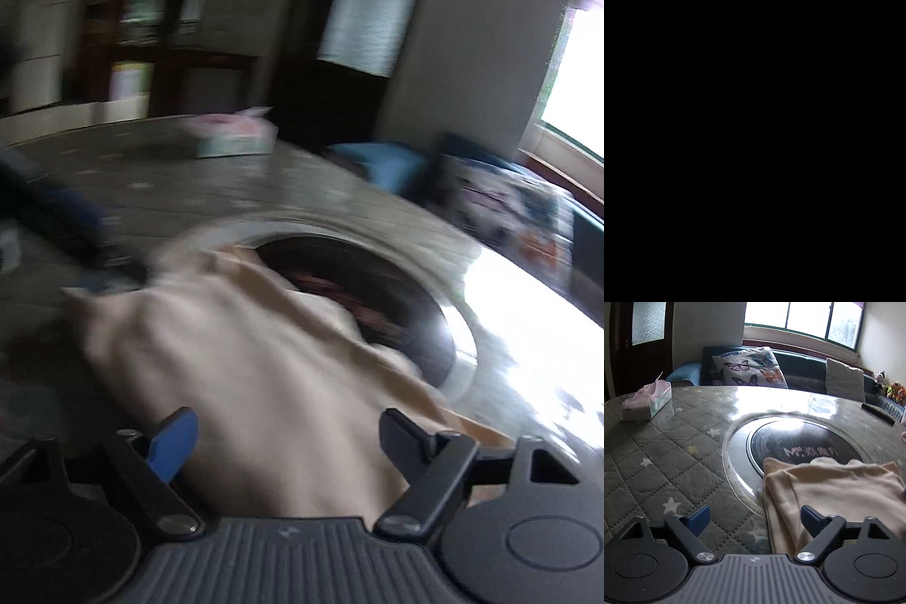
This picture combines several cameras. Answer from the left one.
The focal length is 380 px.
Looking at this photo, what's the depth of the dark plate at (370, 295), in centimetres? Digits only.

36.1

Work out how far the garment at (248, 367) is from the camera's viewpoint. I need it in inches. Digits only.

8.7

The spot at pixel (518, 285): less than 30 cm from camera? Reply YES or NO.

NO

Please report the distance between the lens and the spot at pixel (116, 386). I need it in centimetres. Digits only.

19.2

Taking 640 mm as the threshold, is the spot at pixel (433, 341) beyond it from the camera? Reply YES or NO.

NO

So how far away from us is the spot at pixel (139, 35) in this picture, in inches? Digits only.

97.6

